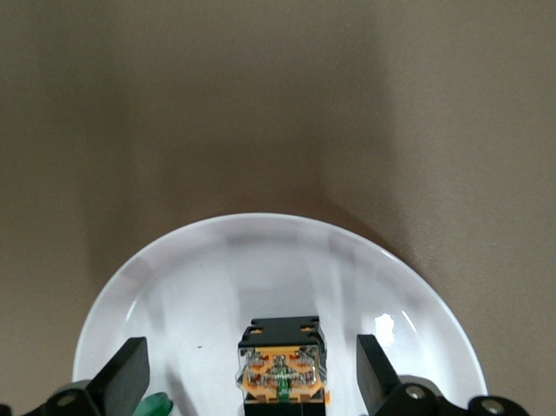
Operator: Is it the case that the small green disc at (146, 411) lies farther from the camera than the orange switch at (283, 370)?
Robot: yes
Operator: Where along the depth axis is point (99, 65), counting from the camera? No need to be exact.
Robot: 17 cm
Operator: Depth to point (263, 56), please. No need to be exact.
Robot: 16 cm
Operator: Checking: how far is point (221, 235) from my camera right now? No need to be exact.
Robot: 15 cm
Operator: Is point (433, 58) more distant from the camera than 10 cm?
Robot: yes
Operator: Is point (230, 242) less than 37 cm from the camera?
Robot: yes
